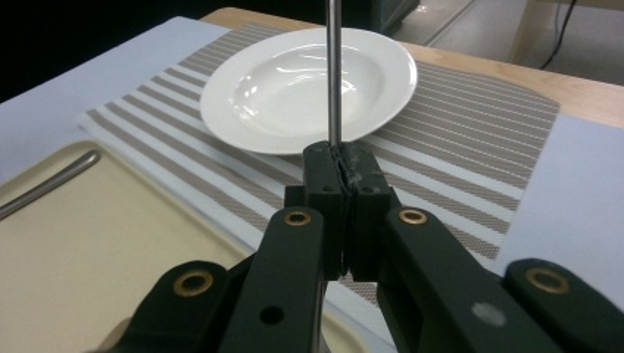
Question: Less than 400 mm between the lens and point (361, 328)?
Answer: yep

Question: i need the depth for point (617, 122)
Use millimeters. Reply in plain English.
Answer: The camera is 287 mm from point (617, 122).

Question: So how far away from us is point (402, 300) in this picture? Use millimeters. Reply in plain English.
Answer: Its depth is about 71 mm.

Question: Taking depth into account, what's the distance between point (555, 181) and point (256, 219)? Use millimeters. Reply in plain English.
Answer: Somewhere around 232 mm.

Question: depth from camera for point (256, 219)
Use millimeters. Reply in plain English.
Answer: The camera is 255 mm from point (256, 219).

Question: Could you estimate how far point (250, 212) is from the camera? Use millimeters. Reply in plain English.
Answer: About 260 mm from the camera.

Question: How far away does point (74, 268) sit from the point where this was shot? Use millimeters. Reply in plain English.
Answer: Point (74, 268) sits about 245 mm away.

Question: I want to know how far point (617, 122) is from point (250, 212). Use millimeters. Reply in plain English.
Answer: Roughly 335 mm in a straight line.

